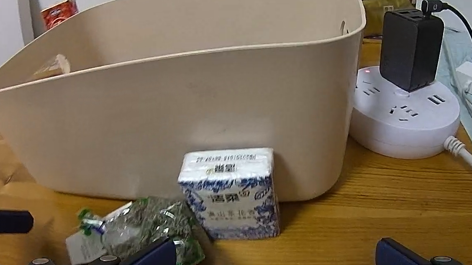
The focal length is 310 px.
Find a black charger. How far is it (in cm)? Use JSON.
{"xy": [410, 49], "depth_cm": 23.8}
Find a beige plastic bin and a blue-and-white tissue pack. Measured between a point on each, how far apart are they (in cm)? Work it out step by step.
Beige plastic bin: pixel (183, 100), depth ≈ 14.2 cm
Blue-and-white tissue pack: pixel (233, 196), depth ≈ 16.0 cm
Offset across the image ≈ 5.2 cm
Depth offset = 16.0 - 14.2 = 1.8 cm
Distance = √(offset across the image² + depth offset²) = √(5.2² + 1.8²) = 5.5 cm
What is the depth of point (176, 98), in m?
0.141
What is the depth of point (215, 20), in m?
0.304
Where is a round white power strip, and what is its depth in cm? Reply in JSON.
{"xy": [404, 122], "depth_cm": 23.2}
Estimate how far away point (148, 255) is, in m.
0.104
